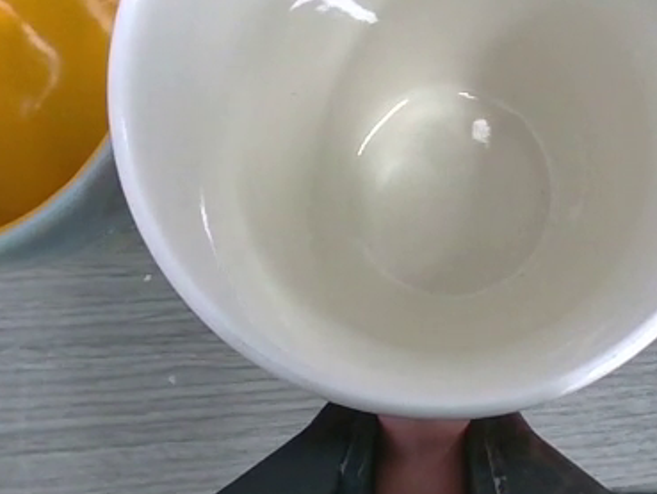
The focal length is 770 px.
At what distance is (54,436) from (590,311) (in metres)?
0.173

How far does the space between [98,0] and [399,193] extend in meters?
0.119

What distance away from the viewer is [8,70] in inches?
8.61

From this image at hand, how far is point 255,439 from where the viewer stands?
0.231 m

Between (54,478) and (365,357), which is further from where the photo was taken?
(54,478)

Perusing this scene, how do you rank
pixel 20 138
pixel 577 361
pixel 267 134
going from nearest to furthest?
pixel 577 361 → pixel 267 134 → pixel 20 138

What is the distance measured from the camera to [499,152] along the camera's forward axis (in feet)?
0.459

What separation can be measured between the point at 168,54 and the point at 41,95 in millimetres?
132

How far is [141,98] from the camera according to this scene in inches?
3.87

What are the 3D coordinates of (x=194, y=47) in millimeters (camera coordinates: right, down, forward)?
(-17, -26, 105)

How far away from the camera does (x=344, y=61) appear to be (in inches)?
5.04

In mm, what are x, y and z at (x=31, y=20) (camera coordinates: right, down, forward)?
(-77, -59, 218)

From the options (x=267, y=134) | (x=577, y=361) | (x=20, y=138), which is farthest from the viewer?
(x=20, y=138)

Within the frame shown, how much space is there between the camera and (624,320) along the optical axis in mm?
96

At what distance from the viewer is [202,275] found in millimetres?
97

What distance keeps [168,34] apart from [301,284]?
3.9cm

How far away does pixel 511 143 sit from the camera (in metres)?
0.139

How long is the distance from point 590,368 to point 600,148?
4.7 cm

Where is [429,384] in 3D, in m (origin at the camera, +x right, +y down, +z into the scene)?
(0.013, 0.018, 0.098)

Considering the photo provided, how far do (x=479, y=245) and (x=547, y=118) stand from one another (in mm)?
26

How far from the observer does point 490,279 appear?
5.44 inches

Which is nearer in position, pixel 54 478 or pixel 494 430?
pixel 494 430
